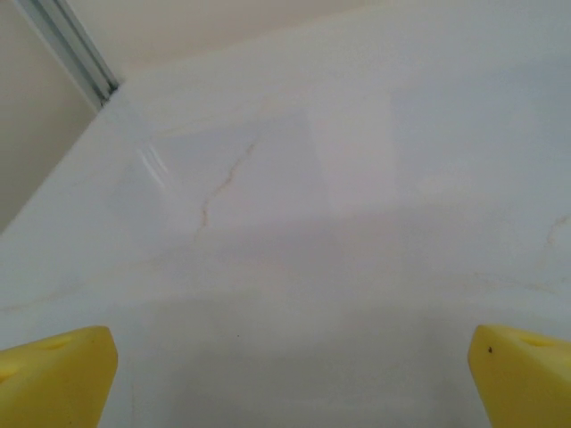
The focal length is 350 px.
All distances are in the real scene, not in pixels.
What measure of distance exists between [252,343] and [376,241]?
0.078 metres

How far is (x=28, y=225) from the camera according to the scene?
0.277m

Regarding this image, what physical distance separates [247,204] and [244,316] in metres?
0.077

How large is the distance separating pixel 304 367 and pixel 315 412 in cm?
1.7

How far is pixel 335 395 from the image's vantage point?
134 mm

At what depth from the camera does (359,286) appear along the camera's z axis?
16.2 centimetres

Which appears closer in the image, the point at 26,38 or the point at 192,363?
the point at 192,363

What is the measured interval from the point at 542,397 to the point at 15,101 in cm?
49.6

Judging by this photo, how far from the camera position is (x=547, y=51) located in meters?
0.247

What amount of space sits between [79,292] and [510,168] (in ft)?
0.837

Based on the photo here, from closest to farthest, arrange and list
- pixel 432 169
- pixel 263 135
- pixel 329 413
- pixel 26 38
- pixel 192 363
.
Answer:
pixel 329 413
pixel 192 363
pixel 432 169
pixel 263 135
pixel 26 38

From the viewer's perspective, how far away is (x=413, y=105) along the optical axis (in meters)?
0.246

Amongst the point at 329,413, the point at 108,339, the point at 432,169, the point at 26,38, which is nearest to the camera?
the point at 108,339

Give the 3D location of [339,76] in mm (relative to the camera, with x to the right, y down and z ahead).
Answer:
(46, -118, 304)

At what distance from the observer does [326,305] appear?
16.0 cm

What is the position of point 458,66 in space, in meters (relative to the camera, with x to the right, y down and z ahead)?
(0.131, -0.111, 0.265)

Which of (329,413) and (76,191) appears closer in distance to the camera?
(329,413)

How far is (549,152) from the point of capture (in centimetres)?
18.5

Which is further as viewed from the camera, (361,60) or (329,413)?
(361,60)

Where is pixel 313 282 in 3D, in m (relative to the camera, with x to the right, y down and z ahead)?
(0.013, 0.034, 0.171)

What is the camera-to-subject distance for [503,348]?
0.080 metres

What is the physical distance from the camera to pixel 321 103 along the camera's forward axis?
0.280 meters

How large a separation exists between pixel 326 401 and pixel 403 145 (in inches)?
6.10
